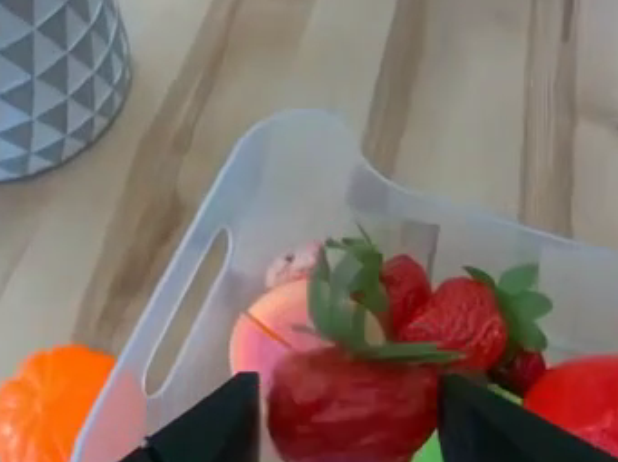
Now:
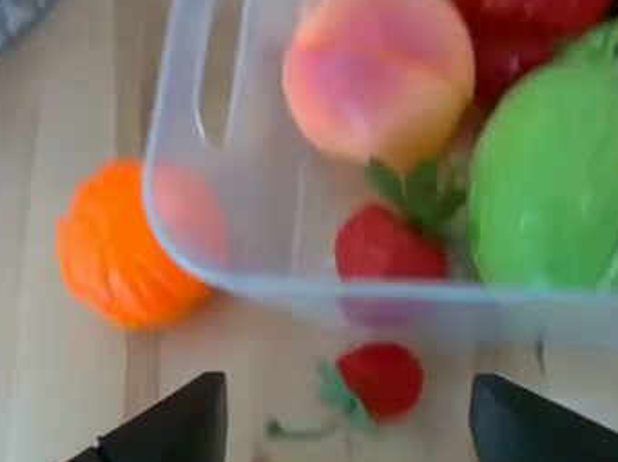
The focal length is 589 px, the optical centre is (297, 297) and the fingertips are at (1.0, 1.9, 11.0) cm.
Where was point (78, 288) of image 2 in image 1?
out of view
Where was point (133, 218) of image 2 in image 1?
[65, 406]
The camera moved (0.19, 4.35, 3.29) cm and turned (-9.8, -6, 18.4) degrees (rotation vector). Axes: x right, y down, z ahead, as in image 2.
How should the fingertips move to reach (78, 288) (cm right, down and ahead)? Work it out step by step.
Match in image 1: out of view, so can't triangulate
Depth ≈ 17.4 cm
Right of the camera = (x − centre x) × depth ÷ focal length = (78 − 297) × 17.4 ÷ 589 = -6.5 cm
Down from the camera = (y − centre y) × depth ÷ focal length = (288 − 297) × 17.4 ÷ 589 = -0.3 cm
Offset = (right, down, depth) − fingertips = (-6.5, -0.3, 17.4) − (1.0, 1.9, 11.0) = (-7.5, -2.2, 6.4) cm
Between the fingers? no
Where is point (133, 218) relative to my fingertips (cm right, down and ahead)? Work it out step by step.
Match in image 1: (65, 406)
Lens distortion: small
Without the rotation = (65, 406) rotated by (9.8, 6, -18.4) degrees = (165, 358)
Disparity in y = 358 − 218 = 140 px
Pixels from centre = 358 − 297 = 61 px
Depth = (focal length × move down − pixels from centre × move ahead) ÷ disparity = (589 × 4.35 − 61 × 3.29) ÷ 140 = (2562.15 − 200.69) ÷ 140 = 2361.46 ÷ 140 = 16.9 cm
Right of the camera = (x − centre x) × depth ÷ focal length = (133 − 297) × 16.9 ÷ 589 = -4.7 cm
Down from the camera = (y − centre y) × depth ÷ focal length = (218 − 297) × 16.9 ÷ 589 = -2.3 cm
Offset = (right, down, depth) − fingertips = (-4.7, -2.3, 16.9) − (1.0, 1.9, 11.0) = (-5.7, -4.2, 5.9) cm
Between the fingers? no
